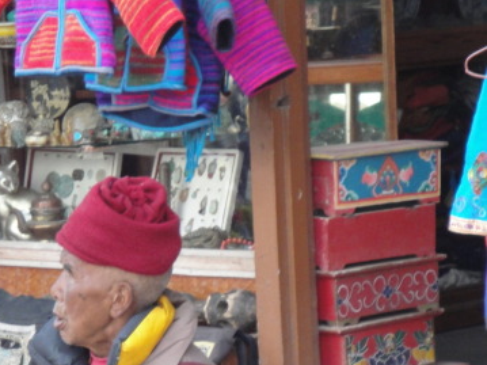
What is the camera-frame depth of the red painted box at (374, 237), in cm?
482.4
